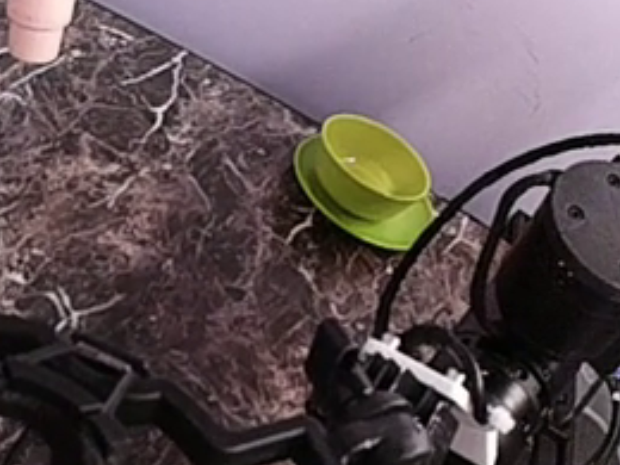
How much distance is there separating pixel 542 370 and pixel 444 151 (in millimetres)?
607

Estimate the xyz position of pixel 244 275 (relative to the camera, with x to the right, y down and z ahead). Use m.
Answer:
(-0.052, 0.034, 0.643)

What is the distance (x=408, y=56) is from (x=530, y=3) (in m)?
0.145

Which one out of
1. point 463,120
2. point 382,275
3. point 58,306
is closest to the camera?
point 58,306

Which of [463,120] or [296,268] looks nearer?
[296,268]

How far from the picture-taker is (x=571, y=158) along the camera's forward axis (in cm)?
85.9

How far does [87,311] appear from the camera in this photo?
1.784 feet

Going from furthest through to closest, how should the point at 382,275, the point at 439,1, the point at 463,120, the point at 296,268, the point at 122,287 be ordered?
the point at 463,120, the point at 439,1, the point at 382,275, the point at 296,268, the point at 122,287

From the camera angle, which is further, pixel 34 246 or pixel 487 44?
pixel 487 44

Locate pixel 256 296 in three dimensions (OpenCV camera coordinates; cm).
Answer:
(-4.2, 5.0, 63.2)

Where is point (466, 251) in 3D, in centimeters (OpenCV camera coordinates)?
(15.8, 1.7, 81.8)

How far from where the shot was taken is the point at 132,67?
2.563 ft

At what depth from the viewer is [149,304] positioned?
57.5cm

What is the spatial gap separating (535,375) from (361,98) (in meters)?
0.616

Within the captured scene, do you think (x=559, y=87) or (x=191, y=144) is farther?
(x=559, y=87)

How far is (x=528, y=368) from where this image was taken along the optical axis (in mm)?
328

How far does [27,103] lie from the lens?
0.673 m

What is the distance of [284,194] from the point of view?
74.3 cm

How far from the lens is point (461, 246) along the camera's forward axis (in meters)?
0.820

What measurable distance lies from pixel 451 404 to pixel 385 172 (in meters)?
0.547

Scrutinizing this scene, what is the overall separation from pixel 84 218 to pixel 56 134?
3.80 inches

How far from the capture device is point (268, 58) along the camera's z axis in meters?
0.915

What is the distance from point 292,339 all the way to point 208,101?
28.6cm
